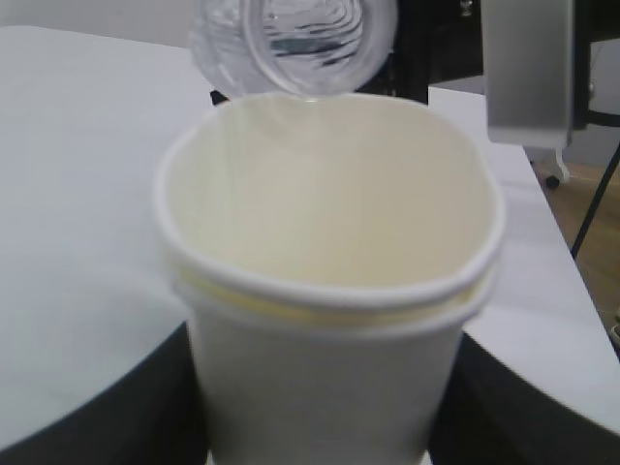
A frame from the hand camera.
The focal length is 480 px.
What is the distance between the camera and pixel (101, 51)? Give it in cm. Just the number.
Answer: 51.9
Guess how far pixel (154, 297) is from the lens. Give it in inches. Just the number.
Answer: 9.5
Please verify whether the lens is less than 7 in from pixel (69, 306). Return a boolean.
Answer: false
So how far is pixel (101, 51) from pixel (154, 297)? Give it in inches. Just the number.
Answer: 15.1
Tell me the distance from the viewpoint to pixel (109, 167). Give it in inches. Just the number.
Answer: 13.2
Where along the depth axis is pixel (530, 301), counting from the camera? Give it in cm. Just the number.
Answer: 26.5
